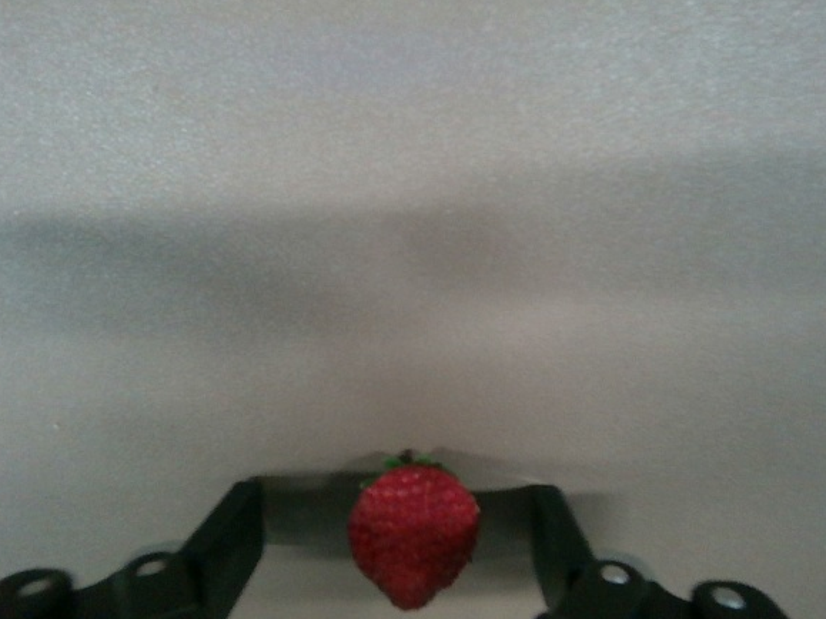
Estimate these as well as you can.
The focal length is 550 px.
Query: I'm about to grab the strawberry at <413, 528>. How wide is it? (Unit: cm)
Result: about 3.1 cm
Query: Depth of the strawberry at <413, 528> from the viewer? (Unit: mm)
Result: about 126 mm
